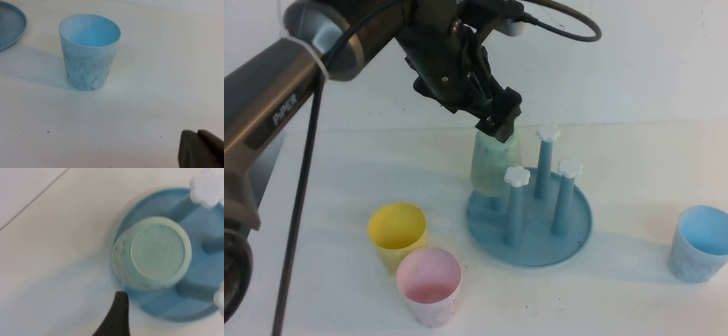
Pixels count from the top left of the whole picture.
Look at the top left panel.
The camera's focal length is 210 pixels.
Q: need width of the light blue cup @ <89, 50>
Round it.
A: About 7 cm
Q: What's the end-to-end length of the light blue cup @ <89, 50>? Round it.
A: About 10 cm
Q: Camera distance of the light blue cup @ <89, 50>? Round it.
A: About 23 cm
